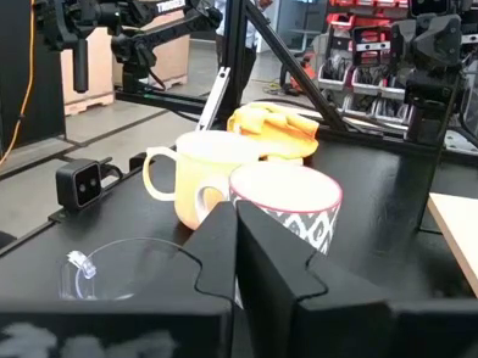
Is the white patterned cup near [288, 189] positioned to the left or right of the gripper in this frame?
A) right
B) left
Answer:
A) right
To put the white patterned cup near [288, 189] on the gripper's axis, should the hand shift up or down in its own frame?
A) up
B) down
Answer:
B) down
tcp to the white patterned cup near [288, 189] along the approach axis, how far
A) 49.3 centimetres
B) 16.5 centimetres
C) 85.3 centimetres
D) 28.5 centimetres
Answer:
B) 16.5 centimetres
